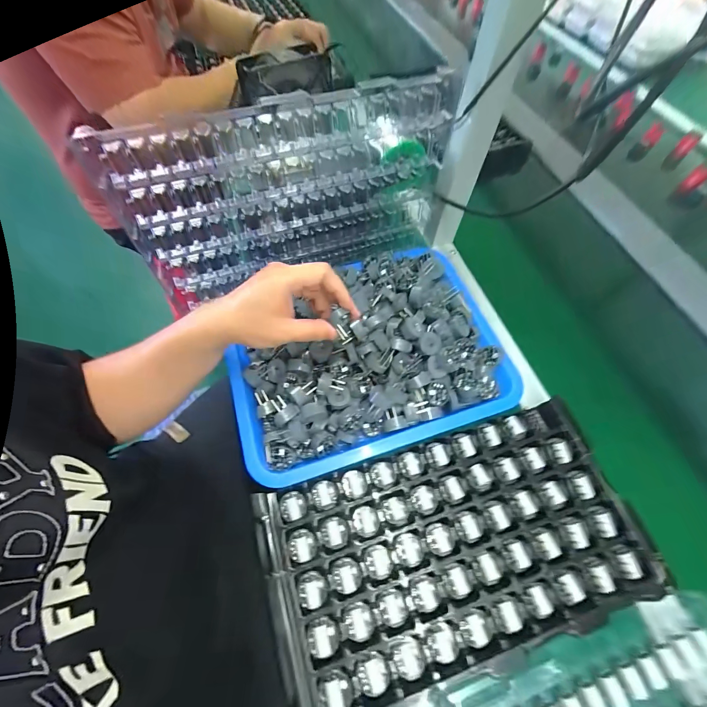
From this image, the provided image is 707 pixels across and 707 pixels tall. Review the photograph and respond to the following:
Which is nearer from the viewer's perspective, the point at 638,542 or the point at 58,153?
the point at 638,542

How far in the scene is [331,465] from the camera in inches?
13.96

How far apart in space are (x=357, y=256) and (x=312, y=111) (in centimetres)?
20.0

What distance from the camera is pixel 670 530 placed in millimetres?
1091

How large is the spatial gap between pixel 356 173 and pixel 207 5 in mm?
780

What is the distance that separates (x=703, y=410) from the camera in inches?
39.50

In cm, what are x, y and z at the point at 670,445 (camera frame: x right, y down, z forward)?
(101.6, 29.5, 108.1)

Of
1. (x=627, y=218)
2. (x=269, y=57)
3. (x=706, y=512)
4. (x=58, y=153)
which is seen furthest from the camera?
(x=706, y=512)

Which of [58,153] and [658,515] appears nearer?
[58,153]

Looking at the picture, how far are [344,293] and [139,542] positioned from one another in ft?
1.155

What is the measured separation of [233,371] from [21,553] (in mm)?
209

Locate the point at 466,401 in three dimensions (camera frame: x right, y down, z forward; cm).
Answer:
(13.3, 5.7, 39.7)

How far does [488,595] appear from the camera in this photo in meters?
0.308

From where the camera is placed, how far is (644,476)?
113.5 cm

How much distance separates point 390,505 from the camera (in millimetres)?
350

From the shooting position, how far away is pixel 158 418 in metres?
0.396

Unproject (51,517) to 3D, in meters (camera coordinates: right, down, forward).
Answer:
(-0.220, 0.120, 0.247)

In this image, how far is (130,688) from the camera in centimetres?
31.9

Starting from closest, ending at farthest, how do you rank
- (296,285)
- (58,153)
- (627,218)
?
1. (296,285)
2. (58,153)
3. (627,218)

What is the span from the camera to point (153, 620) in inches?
13.86

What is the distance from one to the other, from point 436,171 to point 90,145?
1.217 ft

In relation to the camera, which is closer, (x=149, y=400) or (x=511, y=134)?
(x=149, y=400)

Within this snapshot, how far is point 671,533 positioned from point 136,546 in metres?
1.498
